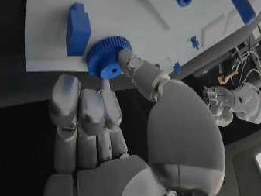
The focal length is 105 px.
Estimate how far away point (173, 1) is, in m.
0.08
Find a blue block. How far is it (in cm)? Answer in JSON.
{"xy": [78, 28], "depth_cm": 5.7}
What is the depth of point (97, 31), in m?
0.10
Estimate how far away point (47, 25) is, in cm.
6.2
